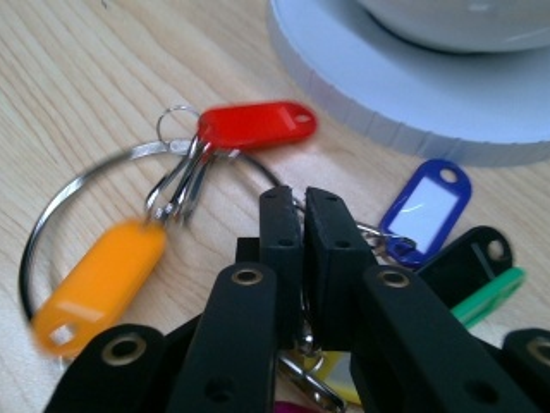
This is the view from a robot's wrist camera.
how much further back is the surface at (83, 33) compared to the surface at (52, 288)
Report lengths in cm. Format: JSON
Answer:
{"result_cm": 5.1}
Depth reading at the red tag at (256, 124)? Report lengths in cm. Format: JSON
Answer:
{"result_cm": 14.2}
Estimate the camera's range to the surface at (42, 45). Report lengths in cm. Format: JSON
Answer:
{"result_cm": 16.6}
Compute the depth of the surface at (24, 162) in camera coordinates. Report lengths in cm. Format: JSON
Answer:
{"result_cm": 13.9}
